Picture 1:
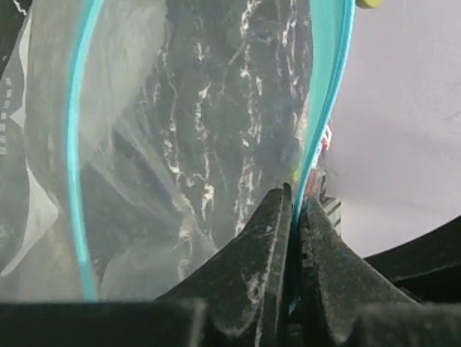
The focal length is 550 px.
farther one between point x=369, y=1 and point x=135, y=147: point x=135, y=147
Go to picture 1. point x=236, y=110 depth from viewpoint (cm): 58.3
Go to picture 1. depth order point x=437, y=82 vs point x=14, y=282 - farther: point x=437, y=82
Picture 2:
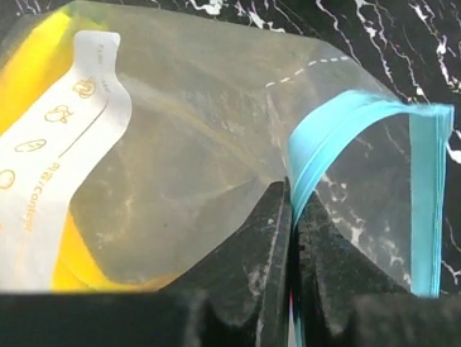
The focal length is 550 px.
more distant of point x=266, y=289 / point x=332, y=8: point x=332, y=8
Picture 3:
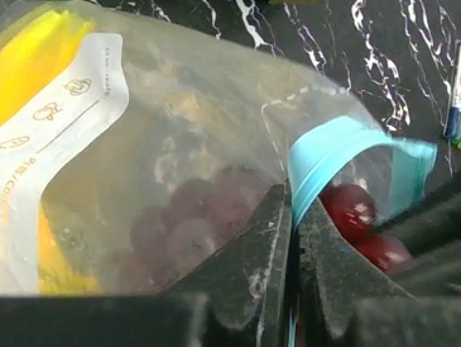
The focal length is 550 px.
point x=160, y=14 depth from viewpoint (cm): 42.5
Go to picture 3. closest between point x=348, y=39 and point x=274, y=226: point x=274, y=226
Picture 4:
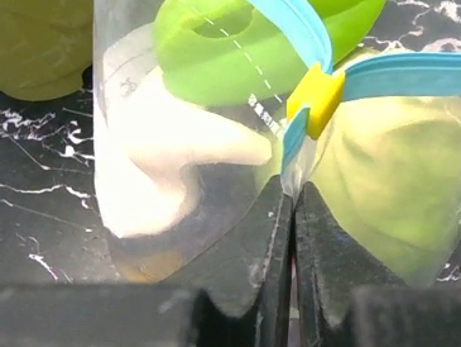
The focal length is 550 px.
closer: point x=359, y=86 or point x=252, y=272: point x=252, y=272
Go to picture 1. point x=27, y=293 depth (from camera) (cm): 35.8
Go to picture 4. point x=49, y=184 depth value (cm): 40.4
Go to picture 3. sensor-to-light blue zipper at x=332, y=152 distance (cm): 12.5
